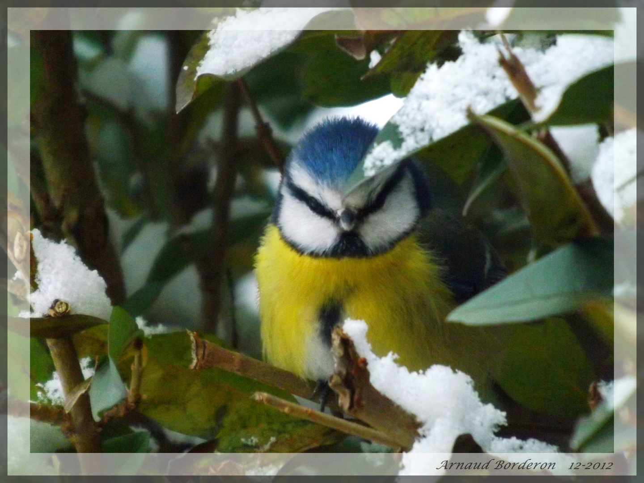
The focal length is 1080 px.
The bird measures 5 cm across.
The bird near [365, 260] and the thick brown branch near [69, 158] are 7 cm apart.
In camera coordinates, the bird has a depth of 24 cm.
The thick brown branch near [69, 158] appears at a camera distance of 24 cm.
